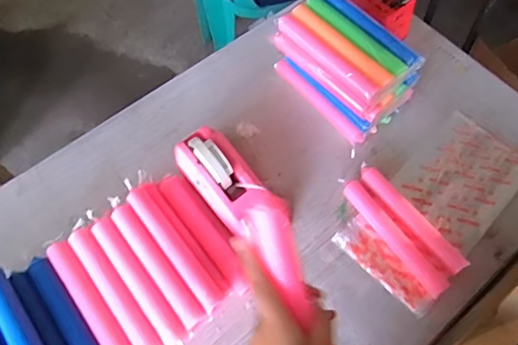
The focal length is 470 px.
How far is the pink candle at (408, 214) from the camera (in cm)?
68.5
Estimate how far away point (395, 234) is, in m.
0.663
